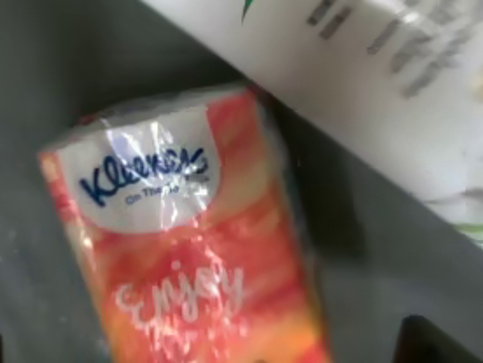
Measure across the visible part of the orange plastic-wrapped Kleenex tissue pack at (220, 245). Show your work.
Physical size ≈ 5.1 cm
Opposite edges: (84, 278), (295, 228)
Apparent size = √((295 − 84)² + (278 − 228)²) = 217 px
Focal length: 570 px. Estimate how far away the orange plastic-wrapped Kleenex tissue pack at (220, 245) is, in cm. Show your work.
Distance = focal length × physical size / apparent size = 570 × 5.1 / 217 = 13.4 cm
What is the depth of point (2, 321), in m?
0.178
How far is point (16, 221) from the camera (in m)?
0.168
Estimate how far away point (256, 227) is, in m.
0.126
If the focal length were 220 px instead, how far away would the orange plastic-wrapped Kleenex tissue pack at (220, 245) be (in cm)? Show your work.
Distance = focal length × physical size / apparent size = 220 × 5.1 / 217 = 5.2 cm
